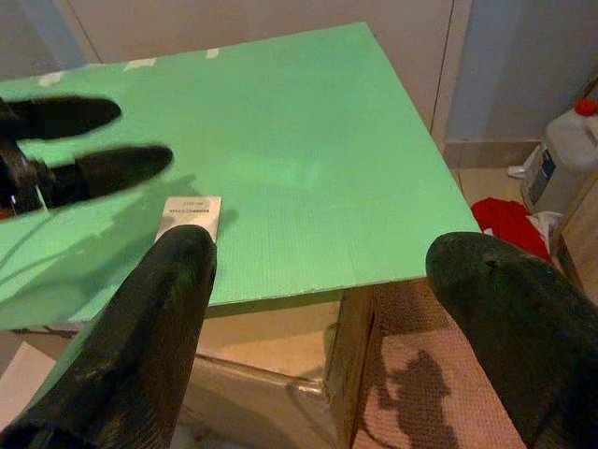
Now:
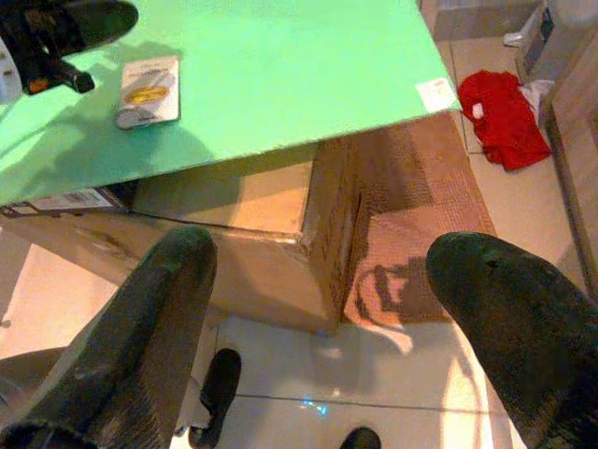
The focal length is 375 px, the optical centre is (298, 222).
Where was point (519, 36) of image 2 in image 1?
[522, 170]
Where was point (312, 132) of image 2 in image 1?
[345, 278]
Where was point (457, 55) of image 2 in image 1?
[465, 181]
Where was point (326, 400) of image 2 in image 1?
out of view
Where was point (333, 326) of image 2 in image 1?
out of view
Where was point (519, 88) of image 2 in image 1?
[528, 217]
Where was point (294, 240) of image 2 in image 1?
[319, 390]
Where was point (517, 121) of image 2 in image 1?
[528, 248]
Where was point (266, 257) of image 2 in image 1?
[286, 400]
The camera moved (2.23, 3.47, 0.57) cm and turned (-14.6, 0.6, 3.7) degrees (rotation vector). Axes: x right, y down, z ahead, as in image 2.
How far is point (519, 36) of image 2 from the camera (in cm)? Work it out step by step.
In image 1: (522, 170)
Lens distortion: small
With the camera's turn undone = (522, 170) rotated by (14.6, -0.6, -3.7) degrees = (526, 52)
Shift in y = 52 - 36 = 16 px
Pixels from centre = 52 - 222 = -170 px
Depth = (focal length × move down - pixels from centre × move ahead) / shift = (375 × 3.47 - (-170) × 0.57) / 16 = (1301.25 - (-96.9)) / 16 = 1398.15 / 16 = 87.4 cm
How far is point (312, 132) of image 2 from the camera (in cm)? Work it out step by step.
In image 1: (345, 278)
Lens distortion: small
With the camera's turn undone = (345, 278) rotated by (14.6, -0.6, -3.7) degrees = (341, 179)
Shift in y = 179 - 132 = 47 px
Pixels from centre = 179 - 222 = -43 px
Depth = (focal length × move down - pixels from centre × move ahead) / shift = (375 × 3.47 - (-43) × 0.57) / 47 = (1301.25 - (-24.51)) / 47 = 1325.76 / 47 = 28.2 cm
